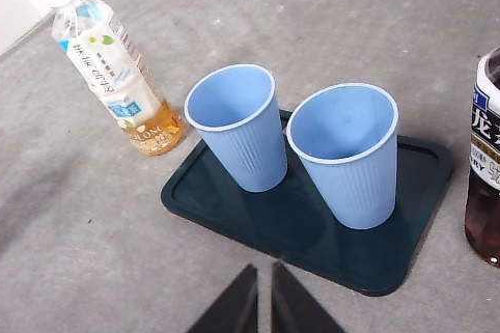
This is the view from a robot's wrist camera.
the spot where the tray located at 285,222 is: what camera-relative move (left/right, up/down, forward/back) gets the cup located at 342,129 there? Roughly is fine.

5 centimeters to the left, then 8 centimeters down, then 4 centimeters forward

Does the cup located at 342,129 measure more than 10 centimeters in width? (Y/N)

N

